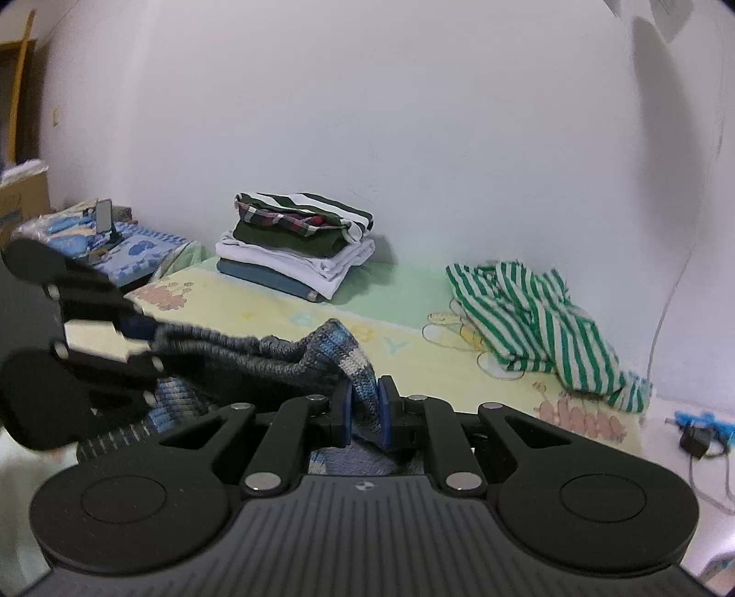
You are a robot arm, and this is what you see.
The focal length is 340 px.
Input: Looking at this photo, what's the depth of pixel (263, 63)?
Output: 62.6cm
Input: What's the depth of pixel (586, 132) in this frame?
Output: 47.6cm
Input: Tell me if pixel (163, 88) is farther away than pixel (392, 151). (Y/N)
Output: Y
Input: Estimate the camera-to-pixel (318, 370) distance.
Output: 14.1cm
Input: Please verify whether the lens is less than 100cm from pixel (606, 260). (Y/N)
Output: Y
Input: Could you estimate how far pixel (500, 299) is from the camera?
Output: 51.7cm
